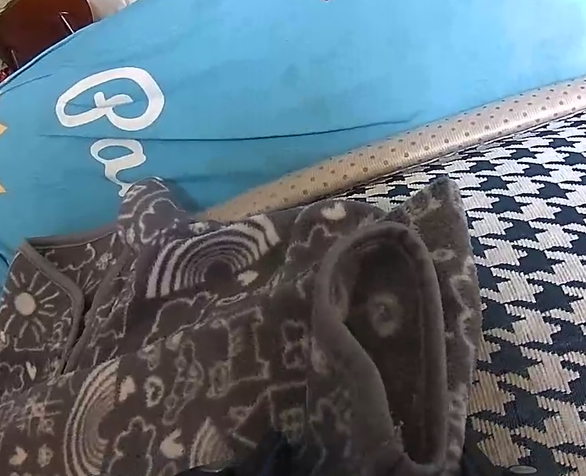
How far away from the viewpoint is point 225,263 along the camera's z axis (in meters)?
0.267

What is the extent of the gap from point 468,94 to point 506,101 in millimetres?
26

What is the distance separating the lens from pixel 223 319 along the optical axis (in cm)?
20.3

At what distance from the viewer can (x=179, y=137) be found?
341mm

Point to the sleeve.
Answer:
[386,348]

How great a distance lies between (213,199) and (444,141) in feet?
0.533

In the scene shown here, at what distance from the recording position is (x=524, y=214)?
223 millimetres

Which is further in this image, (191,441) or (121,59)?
(121,59)

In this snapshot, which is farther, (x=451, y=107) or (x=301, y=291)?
(x=451, y=107)

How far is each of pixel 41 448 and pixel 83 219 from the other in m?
0.199

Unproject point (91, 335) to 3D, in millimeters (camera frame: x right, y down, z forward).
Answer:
(-124, 55, 283)

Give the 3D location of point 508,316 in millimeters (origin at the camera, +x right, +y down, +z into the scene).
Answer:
(85, 30, 183)

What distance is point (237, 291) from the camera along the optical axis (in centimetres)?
25.3

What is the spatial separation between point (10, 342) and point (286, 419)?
0.237 metres

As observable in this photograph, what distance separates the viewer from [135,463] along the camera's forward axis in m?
0.181

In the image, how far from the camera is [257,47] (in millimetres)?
318

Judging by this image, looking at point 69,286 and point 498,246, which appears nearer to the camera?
point 498,246

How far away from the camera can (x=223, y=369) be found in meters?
0.188
